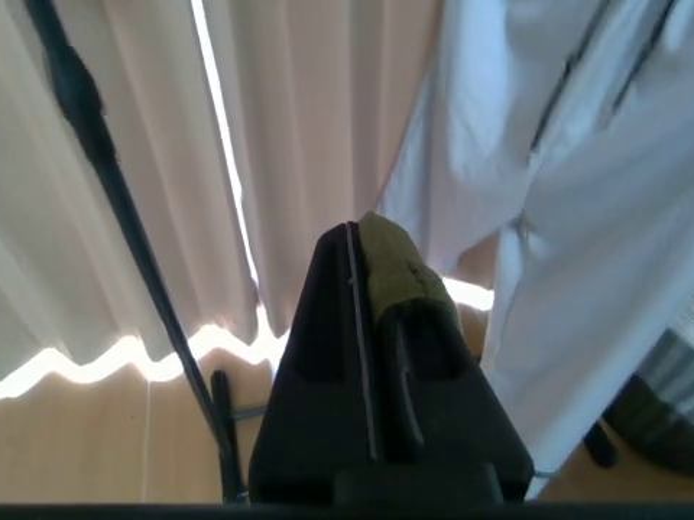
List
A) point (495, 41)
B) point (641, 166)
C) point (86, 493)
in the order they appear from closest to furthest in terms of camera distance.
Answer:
point (641, 166) < point (495, 41) < point (86, 493)

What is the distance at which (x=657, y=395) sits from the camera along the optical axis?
2.854ft

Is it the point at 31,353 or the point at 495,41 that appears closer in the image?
the point at 495,41

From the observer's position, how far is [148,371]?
105.8cm

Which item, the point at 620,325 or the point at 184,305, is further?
the point at 184,305

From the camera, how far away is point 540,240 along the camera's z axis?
575mm

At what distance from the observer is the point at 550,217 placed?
530 mm

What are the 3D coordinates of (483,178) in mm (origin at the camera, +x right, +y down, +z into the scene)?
(168, -102, 589)

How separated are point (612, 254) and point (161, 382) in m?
0.938

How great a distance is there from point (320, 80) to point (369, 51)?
3.35 inches

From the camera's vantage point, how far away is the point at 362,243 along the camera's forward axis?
0.118 metres

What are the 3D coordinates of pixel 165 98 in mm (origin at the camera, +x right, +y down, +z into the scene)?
(-270, -240, 680)

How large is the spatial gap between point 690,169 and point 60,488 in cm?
110.5

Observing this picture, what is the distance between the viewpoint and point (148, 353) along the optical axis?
1.043 meters

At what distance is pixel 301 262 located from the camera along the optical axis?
1.000m

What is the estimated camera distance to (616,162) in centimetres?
41.9

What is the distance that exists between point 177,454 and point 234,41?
786 mm

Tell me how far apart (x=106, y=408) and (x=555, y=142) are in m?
1.009

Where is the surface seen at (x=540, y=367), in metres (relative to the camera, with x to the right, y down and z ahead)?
(0.256, 0.144, 0.635)

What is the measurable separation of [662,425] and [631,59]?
2.549ft

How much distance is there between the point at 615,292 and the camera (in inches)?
18.88

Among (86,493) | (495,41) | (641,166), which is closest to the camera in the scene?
(641,166)
